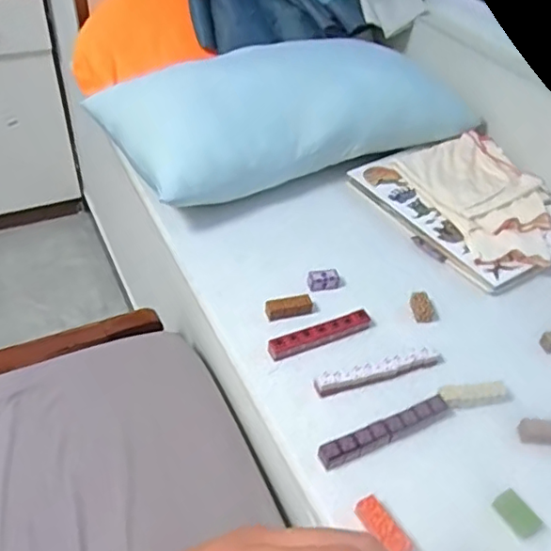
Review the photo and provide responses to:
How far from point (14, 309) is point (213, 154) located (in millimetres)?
1267

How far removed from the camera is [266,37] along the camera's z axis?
4.162ft

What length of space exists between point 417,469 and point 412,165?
2.005 ft

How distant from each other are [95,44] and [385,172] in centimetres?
73.2

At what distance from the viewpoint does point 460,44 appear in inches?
49.60

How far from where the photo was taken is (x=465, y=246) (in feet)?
2.955

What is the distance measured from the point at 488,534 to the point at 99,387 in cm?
70.3

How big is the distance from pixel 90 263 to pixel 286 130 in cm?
131.2

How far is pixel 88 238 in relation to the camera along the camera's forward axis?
221.9 cm

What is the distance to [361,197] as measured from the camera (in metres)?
1.026

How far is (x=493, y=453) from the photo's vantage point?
25.84 inches

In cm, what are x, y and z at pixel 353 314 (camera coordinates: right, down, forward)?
(10.6, 5.3, 79.2)

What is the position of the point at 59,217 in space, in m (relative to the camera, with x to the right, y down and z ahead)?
(-0.857, -0.230, 2.305)

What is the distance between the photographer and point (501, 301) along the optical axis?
0.857 metres

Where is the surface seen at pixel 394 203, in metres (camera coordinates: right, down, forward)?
(0.207, -0.125, 1.010)

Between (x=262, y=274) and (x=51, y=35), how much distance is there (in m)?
1.422

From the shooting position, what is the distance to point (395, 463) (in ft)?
2.106

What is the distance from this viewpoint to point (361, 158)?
1086 mm

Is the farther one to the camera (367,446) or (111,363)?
(111,363)

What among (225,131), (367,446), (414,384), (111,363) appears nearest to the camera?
(367,446)

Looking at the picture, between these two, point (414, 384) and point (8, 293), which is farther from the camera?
point (8, 293)

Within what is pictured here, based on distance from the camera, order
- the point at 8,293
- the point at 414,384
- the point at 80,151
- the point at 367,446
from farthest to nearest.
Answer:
the point at 80,151 → the point at 8,293 → the point at 414,384 → the point at 367,446
